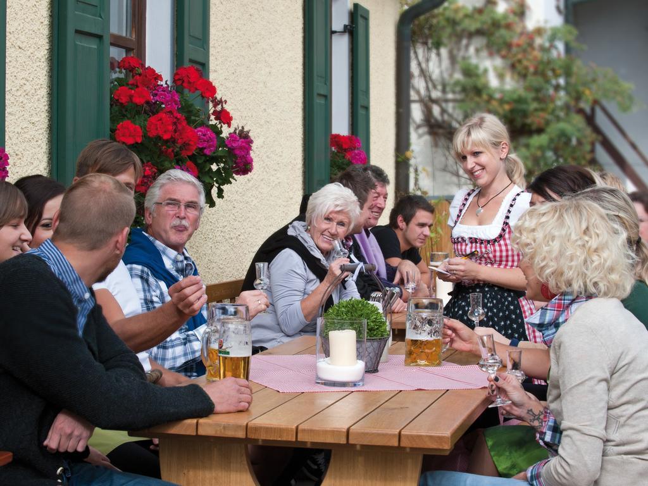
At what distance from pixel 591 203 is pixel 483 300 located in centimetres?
177

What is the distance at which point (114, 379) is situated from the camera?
2041 millimetres

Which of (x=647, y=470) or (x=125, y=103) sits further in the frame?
(x=125, y=103)

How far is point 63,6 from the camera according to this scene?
3.54 metres

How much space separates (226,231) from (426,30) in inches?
216

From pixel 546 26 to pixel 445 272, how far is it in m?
11.6

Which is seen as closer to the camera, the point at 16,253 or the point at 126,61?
the point at 16,253

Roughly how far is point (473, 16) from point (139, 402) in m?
12.6

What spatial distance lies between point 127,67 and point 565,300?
237cm

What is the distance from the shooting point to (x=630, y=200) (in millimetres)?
2762

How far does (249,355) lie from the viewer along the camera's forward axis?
97.7 inches

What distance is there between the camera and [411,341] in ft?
9.68

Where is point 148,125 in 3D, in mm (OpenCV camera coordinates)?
(-749, -501, 3713)

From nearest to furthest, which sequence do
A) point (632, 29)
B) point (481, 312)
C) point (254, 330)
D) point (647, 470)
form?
point (647, 470)
point (481, 312)
point (254, 330)
point (632, 29)

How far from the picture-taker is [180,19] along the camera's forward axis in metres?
4.58

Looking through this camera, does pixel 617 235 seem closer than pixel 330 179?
Yes

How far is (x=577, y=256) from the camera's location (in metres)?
2.24

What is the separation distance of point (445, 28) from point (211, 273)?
9595 mm

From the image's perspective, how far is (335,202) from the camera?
4.02 metres

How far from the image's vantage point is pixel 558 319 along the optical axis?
2.43m

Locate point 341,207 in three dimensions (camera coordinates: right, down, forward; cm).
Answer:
(8, -16, 403)

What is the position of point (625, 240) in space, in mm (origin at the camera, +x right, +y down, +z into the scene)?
(817, -6, 2359)

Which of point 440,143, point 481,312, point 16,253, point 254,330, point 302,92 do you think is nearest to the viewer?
point 16,253
